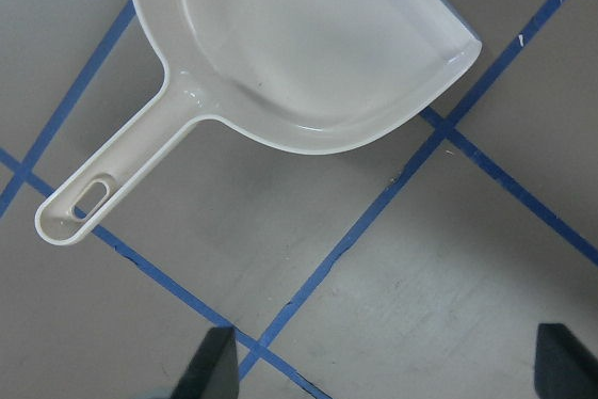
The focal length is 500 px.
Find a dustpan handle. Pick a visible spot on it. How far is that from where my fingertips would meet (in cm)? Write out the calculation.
Where the fingertips would meet: pixel (385, 330), depth ≈ 15.9 cm
Dustpan handle: pixel (145, 140), depth ≈ 32.0 cm
Ahead = object depth − fingertip depth = 32.0 − 15.9 = 16.1 cm
Right of the fingertips ≈ -14.3 cm
Down from the fingertips ≈ -8.3 cm
Total distance = √(ahead² + right² + down²) = √(16.1² + (-14.3)² + (-8.3)²) = 23.1 cm
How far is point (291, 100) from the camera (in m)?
0.371
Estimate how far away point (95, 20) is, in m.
0.370
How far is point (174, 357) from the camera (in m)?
0.423
